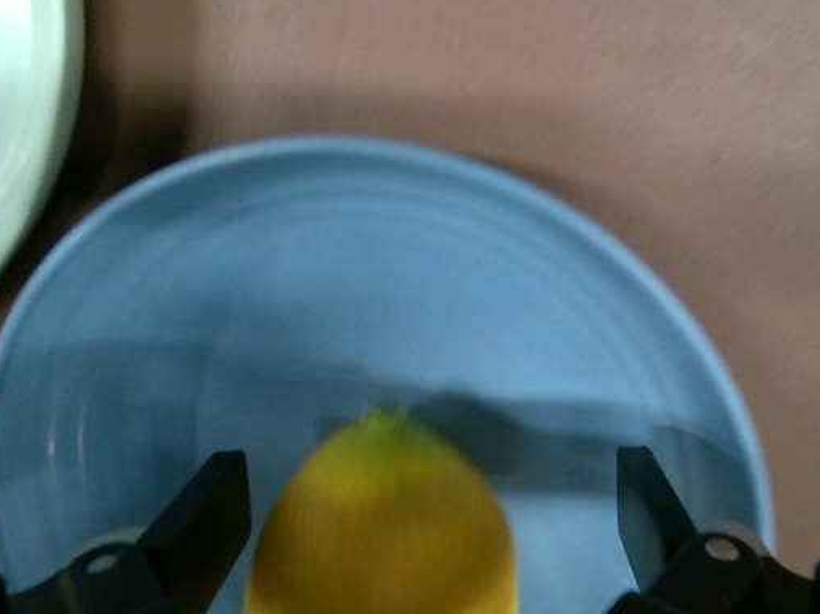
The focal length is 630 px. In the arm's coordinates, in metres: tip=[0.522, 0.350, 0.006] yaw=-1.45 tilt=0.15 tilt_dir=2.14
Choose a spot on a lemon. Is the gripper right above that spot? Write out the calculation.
Lemon: pixel (383, 525)
Going straight down, the gripper lands at: (434, 455)
Gap right in the picture ≈ -0.005 m
Gap up in the picture ≈ 0.002 m
Picture right, in the arm's axes = (cos(yaw), sin(yaw)) = (cos(-1.45), sin(-1.45)) = (0.121, -0.993)
Picture up, in the arm's axes = (-sin(yaw), cos(yaw)) = (0.993, 0.121)
Move = gap right * picture right + gap up * picture up = -0.005 * (0.121, -0.993) + 0.002 * (0.993, 0.121) = (0.001, 0.005) m
Goal = tip + move = (0.522, 0.350) + (0.001, 0.005) = (0.523, 0.355) m
Length of the move = sqrt(0.001^2 + 0.005^2) = 0.005 m
Lined up (within 0.02 m)? 0.005 < 0.02, so yes
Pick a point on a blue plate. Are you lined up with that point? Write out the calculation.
Blue plate: pixel (149, 307)
Going straight down, the gripper lands at: (434, 455)
Gap right in the picture ≈ -0.075 m
Gap up in the picture ≈ 0.039 m
Picture right, in the arm's axes = (cos(yaw), sin(yaw)) = (cos(-1.45), sin(-1.45)) = (0.121, -0.993)
Picture up, in the arm's axes = (-sin(yaw), cos(yaw)) = (0.993, 0.121)
Move = gap right * picture right + gap up * picture up = -0.075 * (0.121, -0.993) + 0.039 * (0.993, 0.121) = (0.030, 0.079) m
Goal = tip + move = (0.522, 0.350) + (0.030, 0.079) = (0.552, 0.429) m
Length of the move = sqrt(0.030^2 + 0.079^2) = 0.085 m
Lined up (within 0.02 m)? 0.085 >= 0.02, so no
